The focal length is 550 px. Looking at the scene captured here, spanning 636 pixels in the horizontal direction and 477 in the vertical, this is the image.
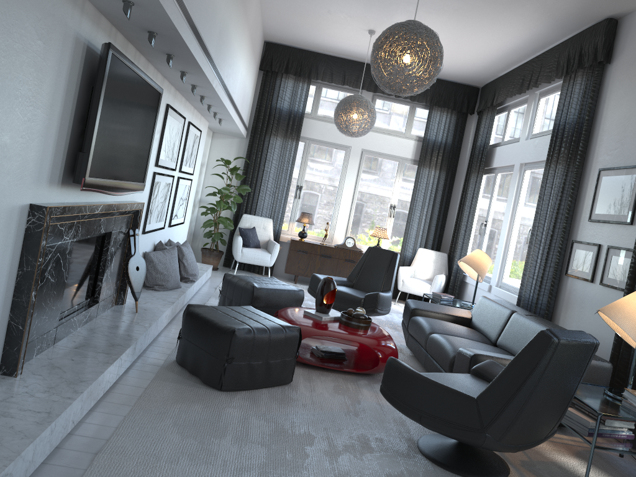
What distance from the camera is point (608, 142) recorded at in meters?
4.73

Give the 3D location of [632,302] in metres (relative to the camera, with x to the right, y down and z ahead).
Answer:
(1.76, 0.48, 3.09)

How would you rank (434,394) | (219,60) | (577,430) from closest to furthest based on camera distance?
(434,394) → (577,430) → (219,60)

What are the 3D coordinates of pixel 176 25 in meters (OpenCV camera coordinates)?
(-0.71, -0.95, 2.76)

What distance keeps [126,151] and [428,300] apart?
588cm

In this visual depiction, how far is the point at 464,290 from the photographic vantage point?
742cm

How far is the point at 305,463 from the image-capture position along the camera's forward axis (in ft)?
8.13

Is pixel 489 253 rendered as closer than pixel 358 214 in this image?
Yes

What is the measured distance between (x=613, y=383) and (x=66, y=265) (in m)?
3.66

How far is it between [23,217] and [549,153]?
4.84 m

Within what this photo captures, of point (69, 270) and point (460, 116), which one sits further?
point (460, 116)

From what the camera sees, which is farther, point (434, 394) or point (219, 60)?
point (219, 60)

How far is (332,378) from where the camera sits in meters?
3.76

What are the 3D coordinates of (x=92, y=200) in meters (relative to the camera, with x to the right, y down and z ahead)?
(-1.30, -0.09, 3.18)

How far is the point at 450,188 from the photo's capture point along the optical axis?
26.7ft

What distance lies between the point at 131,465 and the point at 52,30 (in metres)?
1.80

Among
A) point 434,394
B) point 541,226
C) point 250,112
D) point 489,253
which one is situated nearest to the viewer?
point 434,394

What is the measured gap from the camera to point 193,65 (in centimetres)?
359

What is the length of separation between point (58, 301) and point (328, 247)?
501cm

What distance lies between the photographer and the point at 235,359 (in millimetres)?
3142

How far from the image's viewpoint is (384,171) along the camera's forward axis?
8.18 m

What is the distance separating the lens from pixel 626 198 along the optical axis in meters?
4.30

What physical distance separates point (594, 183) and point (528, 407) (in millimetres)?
3024
